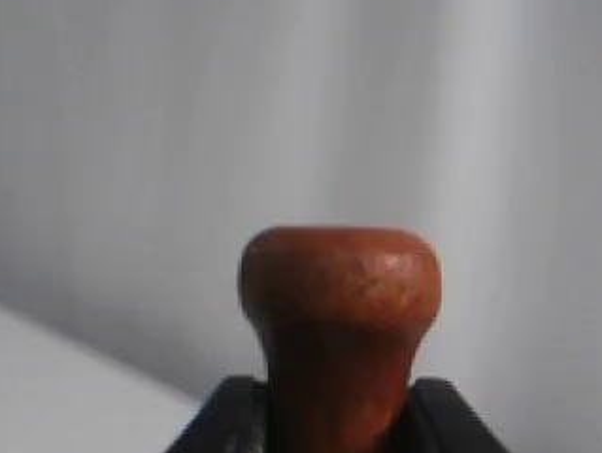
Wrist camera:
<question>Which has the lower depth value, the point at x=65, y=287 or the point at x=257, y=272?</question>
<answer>point at x=257, y=272</answer>
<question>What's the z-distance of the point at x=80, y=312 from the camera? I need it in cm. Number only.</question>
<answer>106.6</answer>
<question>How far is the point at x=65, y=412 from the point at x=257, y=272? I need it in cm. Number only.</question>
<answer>76.5</answer>
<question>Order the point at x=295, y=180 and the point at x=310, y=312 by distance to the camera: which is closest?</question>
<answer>point at x=310, y=312</answer>
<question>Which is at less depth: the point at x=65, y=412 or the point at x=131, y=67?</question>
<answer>point at x=65, y=412</answer>
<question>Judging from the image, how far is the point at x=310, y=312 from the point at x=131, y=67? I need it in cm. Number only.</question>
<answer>90.2</answer>
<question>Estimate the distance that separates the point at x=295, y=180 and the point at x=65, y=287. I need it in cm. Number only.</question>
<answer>36.4</answer>
